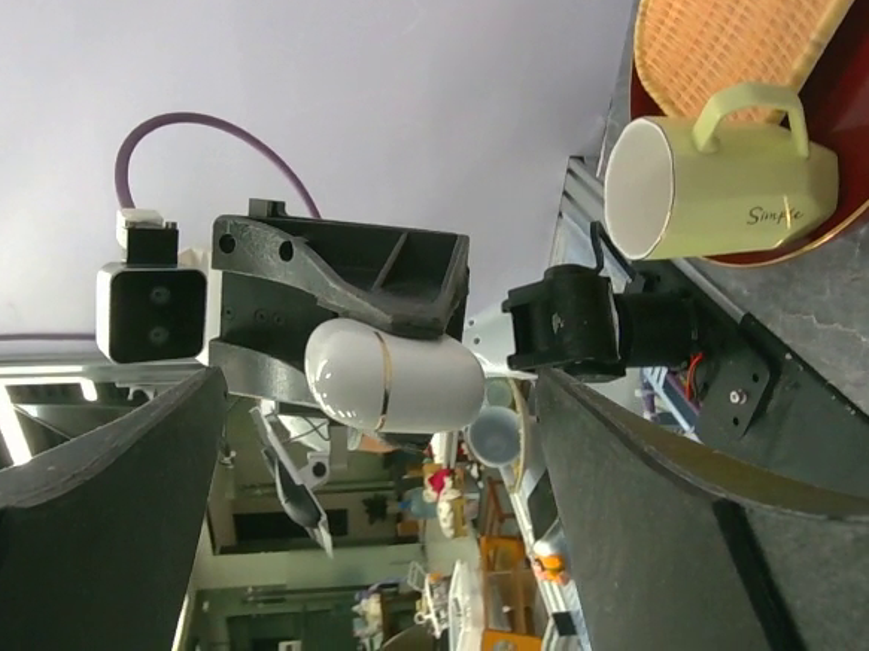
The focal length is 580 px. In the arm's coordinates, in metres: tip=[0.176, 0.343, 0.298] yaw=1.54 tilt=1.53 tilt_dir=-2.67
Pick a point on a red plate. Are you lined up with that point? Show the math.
Red plate: at (833, 96)
Going straight down, the gripper lands at: (382, 375)
Gap right in the picture ~ -0.136 m (measured in the arm's xy plane; from this camera angle, the point appears right of the landing spot)
Gap up in the picture ~ 0.171 m
Picture right, in the arm's axes = (cos(yaw), sin(yaw)) = (cos(1.54), sin(1.54)) = (0.031, 1.000)
Picture up, in the arm's axes = (-sin(yaw), cos(yaw)) = (-1.000, 0.031)
Move = gap right * picture right + gap up * picture up = -0.136 * (0.031, 1.000) + 0.171 * (-1.000, 0.031) = (-0.175, -0.131) m
Target = tip + move = (0.176, 0.343) + (-0.175, -0.131) = (0.001, 0.212) m
Distance to move = sqrt((-0.175)**2 + (-0.131)**2) = 0.219 m
Lined up (within 0.02 m)? 0.219 >= 0.02, so no
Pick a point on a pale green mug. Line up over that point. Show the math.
Pale green mug: at (705, 188)
Going straight down, the gripper lands at: (382, 375)
Gap right in the picture ~ -0.128 m (measured in the arm's xy plane; from this camera angle, the point appears right of the landing spot)
Gap up in the picture ~ 0.107 m
Picture right, in the arm's axes = (cos(yaw), sin(yaw)) = (cos(1.54), sin(1.54)) = (0.031, 1.000)
Picture up, in the arm's axes = (-sin(yaw), cos(yaw)) = (-1.000, 0.031)
Move = gap right * picture right + gap up * picture up = -0.128 * (0.031, 1.000) + 0.107 * (-1.000, 0.031) = (-0.111, -0.125) m
Target = tip + move = (0.176, 0.343) + (-0.111, -0.125) = (0.065, 0.218) m
Distance to move = sqrt((-0.111)**2 + (-0.125)**2) = 0.167 m
Lined up before the move (within 0.02 m)? 0.167 >= 0.02, so no
